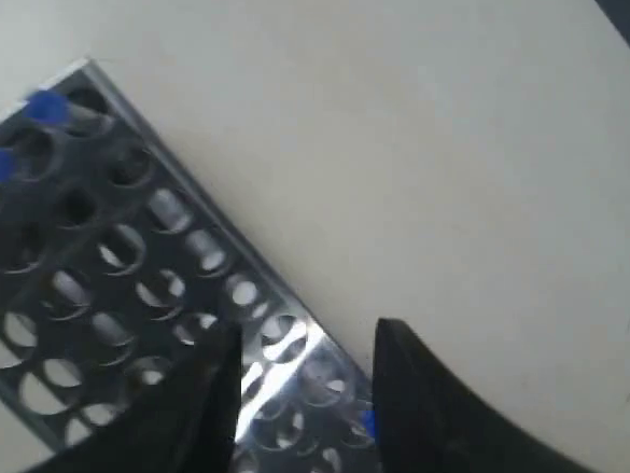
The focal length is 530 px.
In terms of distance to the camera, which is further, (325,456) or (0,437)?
(0,437)

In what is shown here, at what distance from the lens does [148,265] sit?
0.222 metres

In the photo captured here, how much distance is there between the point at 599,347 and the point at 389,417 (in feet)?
1.065

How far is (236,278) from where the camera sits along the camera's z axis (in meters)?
0.229

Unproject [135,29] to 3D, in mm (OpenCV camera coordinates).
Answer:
(-102, -117, 298)

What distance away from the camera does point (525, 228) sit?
358 mm

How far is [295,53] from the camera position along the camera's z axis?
320 mm

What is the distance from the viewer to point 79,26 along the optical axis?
291 mm

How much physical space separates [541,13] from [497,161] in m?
0.109

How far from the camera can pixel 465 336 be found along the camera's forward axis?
0.348 m

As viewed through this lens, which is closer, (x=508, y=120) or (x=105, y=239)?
(x=105, y=239)

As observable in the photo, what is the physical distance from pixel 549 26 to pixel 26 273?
35.2cm

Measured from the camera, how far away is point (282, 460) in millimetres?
233

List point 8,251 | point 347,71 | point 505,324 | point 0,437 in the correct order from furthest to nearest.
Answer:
1. point 505,324
2. point 347,71
3. point 0,437
4. point 8,251

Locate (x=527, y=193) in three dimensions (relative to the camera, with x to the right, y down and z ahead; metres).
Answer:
(0.143, -0.029, 0.359)

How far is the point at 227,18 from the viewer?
311 millimetres

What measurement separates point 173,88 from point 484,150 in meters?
0.201

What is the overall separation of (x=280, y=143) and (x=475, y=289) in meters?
0.158

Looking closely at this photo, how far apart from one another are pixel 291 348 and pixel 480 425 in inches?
6.35

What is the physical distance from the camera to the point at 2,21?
282 millimetres

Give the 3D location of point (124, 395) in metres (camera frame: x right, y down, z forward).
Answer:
(-0.077, 0.065, 0.220)

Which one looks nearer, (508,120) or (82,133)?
(82,133)

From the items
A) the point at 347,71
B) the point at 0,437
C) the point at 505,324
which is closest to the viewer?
the point at 0,437
